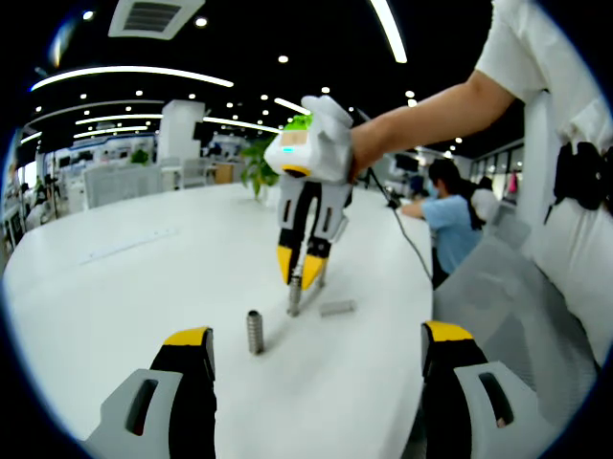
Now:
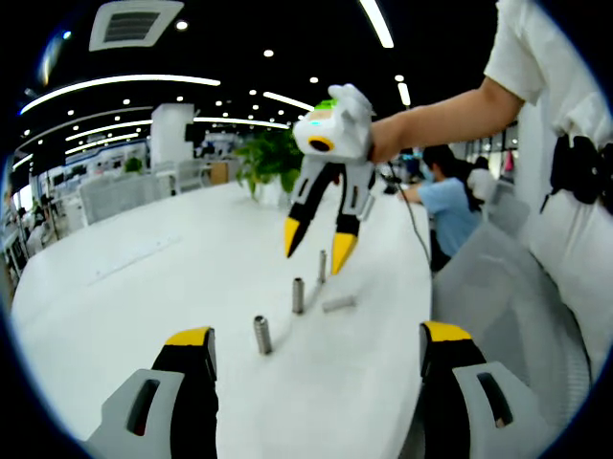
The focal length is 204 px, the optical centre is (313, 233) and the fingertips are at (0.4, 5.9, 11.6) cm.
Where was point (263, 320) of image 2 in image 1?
[257, 317]
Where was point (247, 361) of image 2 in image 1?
[240, 359]
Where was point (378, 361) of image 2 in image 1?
[376, 365]
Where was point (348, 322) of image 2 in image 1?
[345, 326]
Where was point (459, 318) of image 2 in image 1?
[461, 322]
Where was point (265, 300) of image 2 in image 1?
[261, 299]
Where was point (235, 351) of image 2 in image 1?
[226, 347]
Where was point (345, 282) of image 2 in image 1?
[344, 287]
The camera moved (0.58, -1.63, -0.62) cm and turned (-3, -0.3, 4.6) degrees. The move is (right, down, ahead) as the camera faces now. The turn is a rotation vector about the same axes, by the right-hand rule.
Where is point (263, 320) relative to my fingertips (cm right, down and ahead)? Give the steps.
Match in image 1: (257, 317)
Lens distortion: too large to triangulate
Depth by eye ≈ 18.6 cm
Right of the camera ≈ -5.0 cm
Down from the camera ≈ 8.7 cm
Offset = (right, down, depth) - fingertips = (-5.0, 8.7, 18.6) - (0.4, 5.9, 11.6) = (-5.4, 2.8, 7.0) cm
Between the fingers? no
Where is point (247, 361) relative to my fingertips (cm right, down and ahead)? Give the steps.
Match in image 1: (240, 359)
Lens distortion: too large to triangulate
Depth by eye ≈ 19.0 cm
Right of the camera ≈ -7.5 cm
Down from the camera ≈ 14.7 cm
Offset = (right, down, depth) - fingertips = (-7.5, 14.7, 19.0) - (0.4, 5.9, 11.6) = (-7.9, 8.8, 7.4) cm
Between the fingers? no
